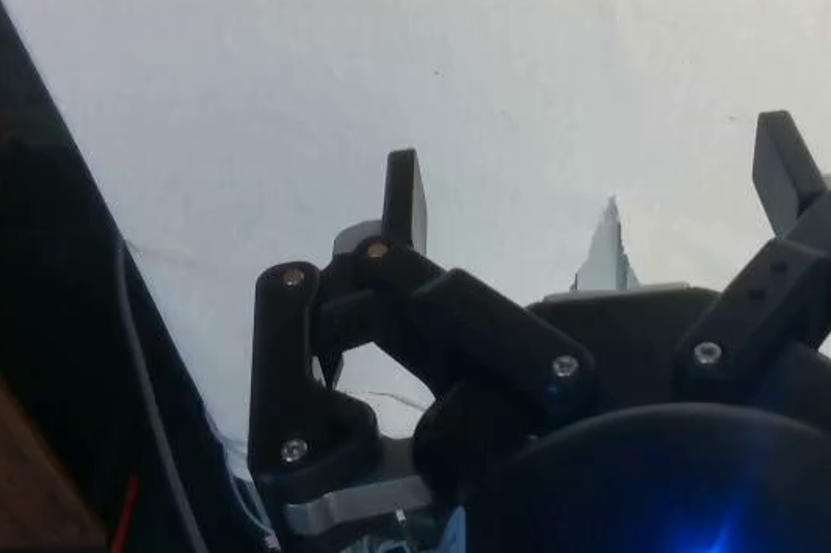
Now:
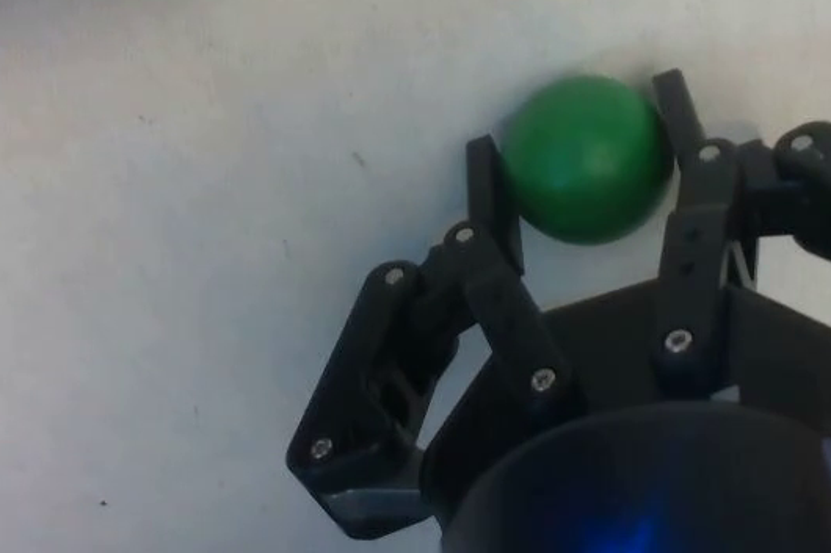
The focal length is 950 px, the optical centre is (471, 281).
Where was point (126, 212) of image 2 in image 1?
out of view
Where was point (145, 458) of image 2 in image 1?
out of view
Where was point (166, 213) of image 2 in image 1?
out of view
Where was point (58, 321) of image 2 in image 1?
out of view
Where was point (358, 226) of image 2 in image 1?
out of view
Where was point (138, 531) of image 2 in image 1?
out of view
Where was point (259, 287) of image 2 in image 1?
out of view
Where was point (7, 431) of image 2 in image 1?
out of view
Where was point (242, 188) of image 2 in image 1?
out of view
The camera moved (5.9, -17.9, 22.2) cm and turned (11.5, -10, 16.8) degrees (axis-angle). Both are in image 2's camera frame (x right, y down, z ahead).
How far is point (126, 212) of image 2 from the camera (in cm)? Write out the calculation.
Same point in image 1: out of view, so can't triangulate
Depth by eye ≈ 27.1 cm
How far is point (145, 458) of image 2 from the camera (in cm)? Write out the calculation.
Same point in image 1: out of view, so can't triangulate
Depth by eye ≈ 32.8 cm
